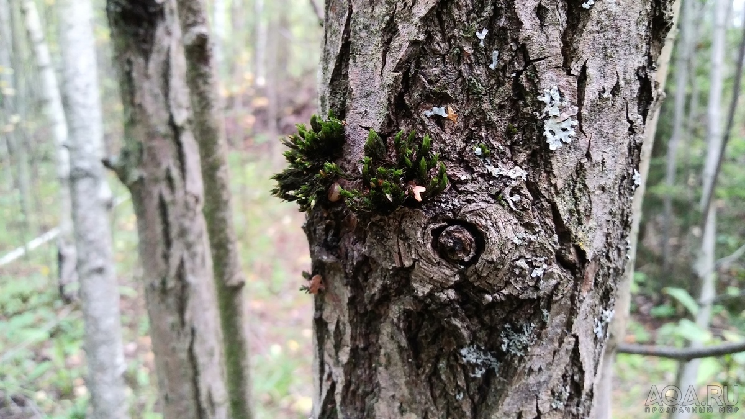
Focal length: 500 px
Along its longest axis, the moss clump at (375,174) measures 7.1 cm.
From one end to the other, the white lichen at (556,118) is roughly 2.3 cm.
